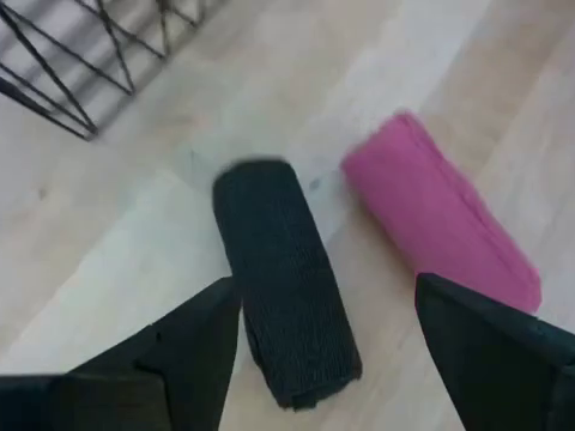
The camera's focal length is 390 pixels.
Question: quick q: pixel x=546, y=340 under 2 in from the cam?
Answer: no

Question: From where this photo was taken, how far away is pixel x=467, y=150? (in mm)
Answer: 224 mm

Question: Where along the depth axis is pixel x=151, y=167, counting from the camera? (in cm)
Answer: 21.2 cm

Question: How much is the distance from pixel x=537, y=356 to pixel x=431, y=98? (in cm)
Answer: 19.9 cm

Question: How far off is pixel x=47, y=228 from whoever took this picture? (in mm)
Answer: 202 mm

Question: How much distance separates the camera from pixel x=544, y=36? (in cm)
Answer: 24.5 cm

